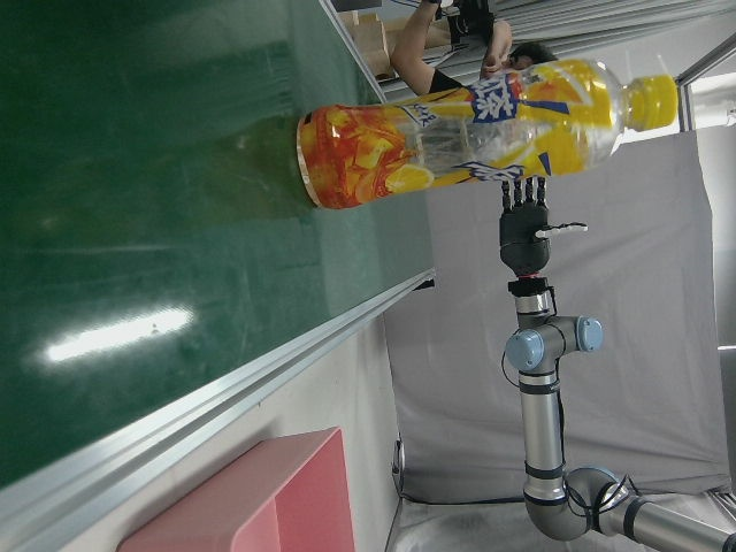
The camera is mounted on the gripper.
Estimate the distance from the camera to the point at 690,284.

about 145.0 centimetres

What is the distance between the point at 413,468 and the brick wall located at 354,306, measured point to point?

not found

distance from camera to the bottle located at 495,124?

about 30.9 centimetres

